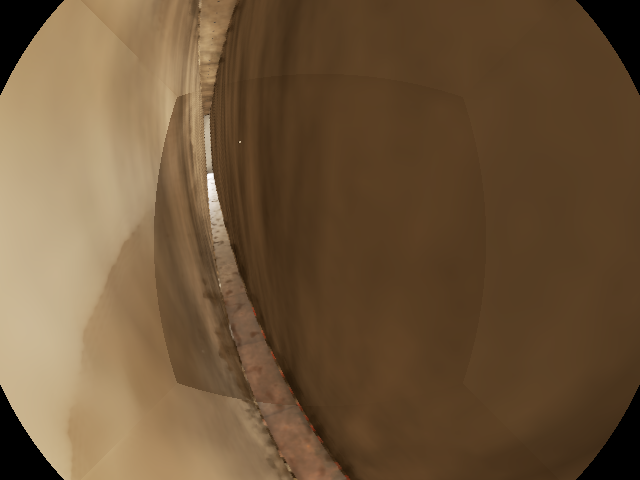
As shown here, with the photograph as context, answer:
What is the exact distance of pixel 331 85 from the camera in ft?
0.533

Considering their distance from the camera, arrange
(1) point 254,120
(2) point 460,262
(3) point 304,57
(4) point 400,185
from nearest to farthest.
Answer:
1. (2) point 460,262
2. (4) point 400,185
3. (3) point 304,57
4. (1) point 254,120

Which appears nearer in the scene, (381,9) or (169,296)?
(381,9)

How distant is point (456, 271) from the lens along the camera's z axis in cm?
10.4

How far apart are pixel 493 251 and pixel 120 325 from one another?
22.7 cm

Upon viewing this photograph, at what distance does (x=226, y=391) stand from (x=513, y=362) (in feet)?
1.588

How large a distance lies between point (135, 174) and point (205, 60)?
6.579 ft

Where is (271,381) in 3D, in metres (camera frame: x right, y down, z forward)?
(-0.252, 0.735, 0.909)

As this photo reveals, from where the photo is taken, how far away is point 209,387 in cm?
24.0

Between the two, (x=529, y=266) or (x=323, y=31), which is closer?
(x=529, y=266)

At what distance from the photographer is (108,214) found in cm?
10.0

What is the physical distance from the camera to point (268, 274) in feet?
1.888

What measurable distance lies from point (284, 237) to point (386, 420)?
12.98 inches

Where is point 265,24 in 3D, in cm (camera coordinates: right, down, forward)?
(-11.4, -45.2, 26.7)

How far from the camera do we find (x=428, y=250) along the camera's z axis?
120 millimetres

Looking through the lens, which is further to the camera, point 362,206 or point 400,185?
point 362,206

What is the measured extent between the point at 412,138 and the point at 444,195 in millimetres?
40

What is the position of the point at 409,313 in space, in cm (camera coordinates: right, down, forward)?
(6.8, 5.6, 14.3)

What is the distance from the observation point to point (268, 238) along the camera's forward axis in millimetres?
482

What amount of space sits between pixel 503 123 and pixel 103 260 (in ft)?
0.782

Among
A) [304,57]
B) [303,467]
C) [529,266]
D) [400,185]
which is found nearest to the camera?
[529,266]

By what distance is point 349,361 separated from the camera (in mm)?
247

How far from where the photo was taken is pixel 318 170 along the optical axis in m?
0.219
